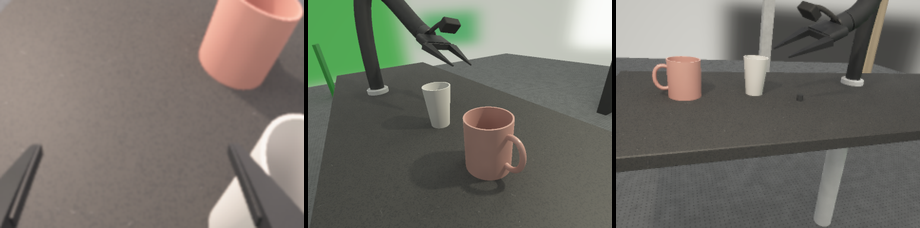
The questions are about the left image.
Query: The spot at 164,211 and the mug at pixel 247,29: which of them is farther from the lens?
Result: The mug at pixel 247,29.
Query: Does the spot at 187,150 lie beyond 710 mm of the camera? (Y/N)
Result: N.
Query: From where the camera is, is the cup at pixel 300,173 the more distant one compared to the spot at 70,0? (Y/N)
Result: N.
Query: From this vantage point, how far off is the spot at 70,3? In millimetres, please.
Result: 391 mm.
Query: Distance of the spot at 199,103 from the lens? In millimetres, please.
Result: 326 mm.
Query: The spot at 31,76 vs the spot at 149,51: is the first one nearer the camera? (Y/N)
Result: Y.
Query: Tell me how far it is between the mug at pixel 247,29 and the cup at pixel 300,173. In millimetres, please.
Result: 150 mm.
